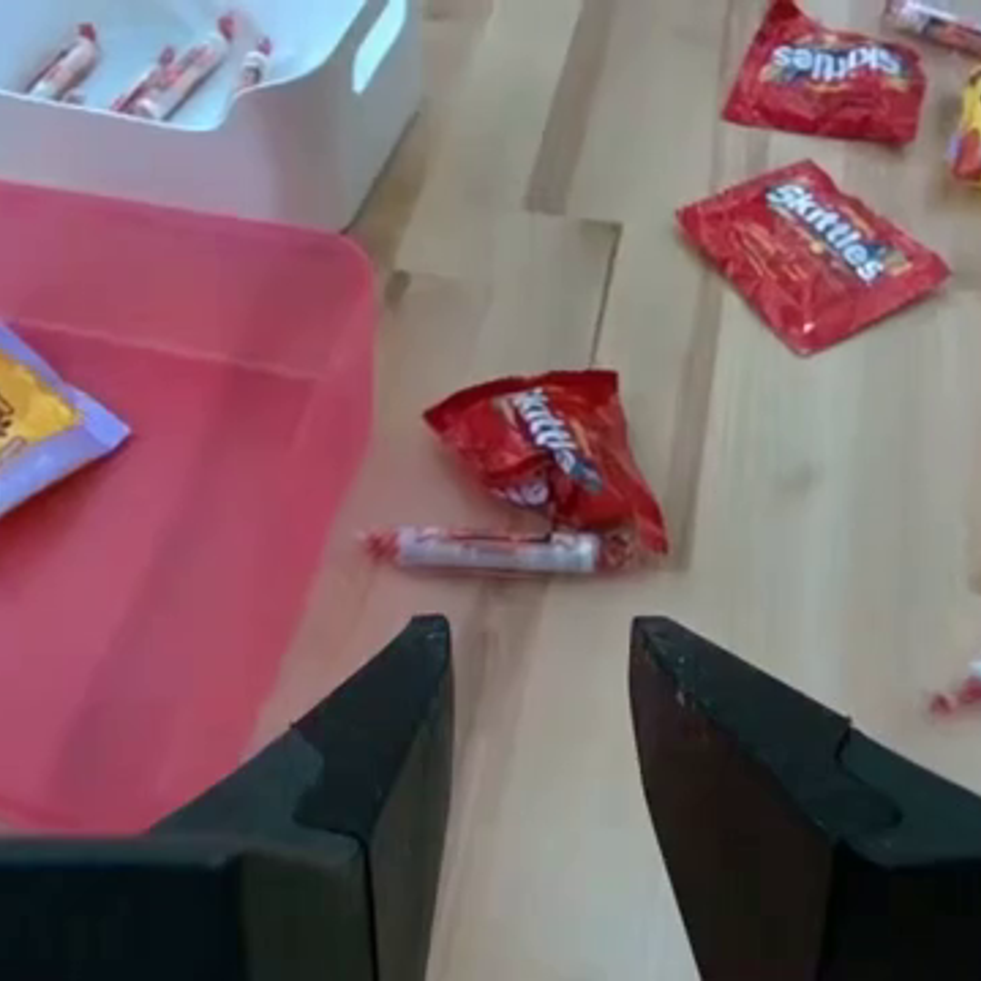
If the gripper visits the red square packet at (827,268) and then comes home, is the outward part of the trip rightward as seen from the wrist camera? Yes
If this image is rotated 90 degrees clockwise, would the red square packet at (827,268) end up below or above the gripper? Below
To slide the pink basket at (34,668) to the horizontal centre of the photo, which way should it move, right or left? Right
